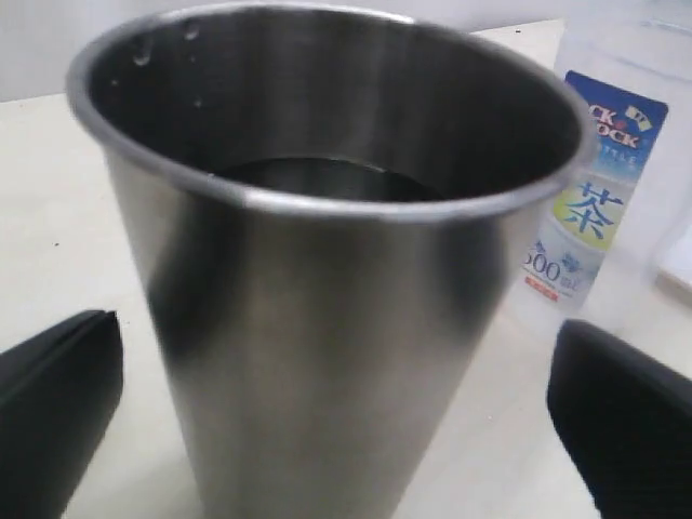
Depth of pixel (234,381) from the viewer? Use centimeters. 8.9 centimeters.
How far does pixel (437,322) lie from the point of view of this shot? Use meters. 0.081 meters.
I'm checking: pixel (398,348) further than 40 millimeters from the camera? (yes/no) Yes.
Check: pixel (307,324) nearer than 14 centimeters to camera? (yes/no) Yes.
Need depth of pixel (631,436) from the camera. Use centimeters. 8.1 centimeters.
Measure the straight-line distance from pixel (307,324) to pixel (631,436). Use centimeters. 5.2 centimeters.
